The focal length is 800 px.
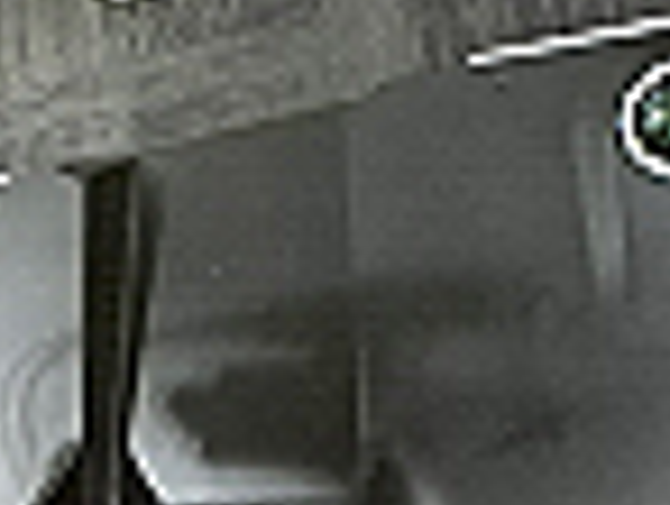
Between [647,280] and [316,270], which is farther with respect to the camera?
[316,270]

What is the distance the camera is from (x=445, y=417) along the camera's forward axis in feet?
1.351

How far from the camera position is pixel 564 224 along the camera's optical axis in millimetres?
403

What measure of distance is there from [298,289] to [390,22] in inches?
13.70

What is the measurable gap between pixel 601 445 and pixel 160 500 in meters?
0.277

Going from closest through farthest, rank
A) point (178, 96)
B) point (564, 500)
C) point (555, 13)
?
point (564, 500), point (555, 13), point (178, 96)

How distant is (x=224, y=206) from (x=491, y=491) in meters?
0.259

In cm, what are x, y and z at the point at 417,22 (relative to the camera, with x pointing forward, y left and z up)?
(73.5, -7.5, 20.9)

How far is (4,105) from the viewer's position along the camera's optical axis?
936mm

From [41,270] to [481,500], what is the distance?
13.06 inches

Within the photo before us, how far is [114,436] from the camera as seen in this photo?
0.522 meters

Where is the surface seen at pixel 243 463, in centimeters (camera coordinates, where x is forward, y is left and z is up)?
(48.3, 5.6, -12.8)

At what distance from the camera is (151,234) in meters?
0.564

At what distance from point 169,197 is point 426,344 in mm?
235

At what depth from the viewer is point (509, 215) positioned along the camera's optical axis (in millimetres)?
416

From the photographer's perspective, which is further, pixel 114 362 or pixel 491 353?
pixel 114 362

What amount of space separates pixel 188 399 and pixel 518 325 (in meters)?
0.223

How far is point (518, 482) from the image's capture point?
39.0cm

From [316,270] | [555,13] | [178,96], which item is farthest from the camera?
[178,96]

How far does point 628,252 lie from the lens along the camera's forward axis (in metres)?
0.387

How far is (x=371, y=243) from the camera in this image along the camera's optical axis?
447mm

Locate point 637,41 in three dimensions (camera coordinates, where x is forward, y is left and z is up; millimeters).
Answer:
(402, -151, 105)

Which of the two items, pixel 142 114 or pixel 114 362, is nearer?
pixel 114 362
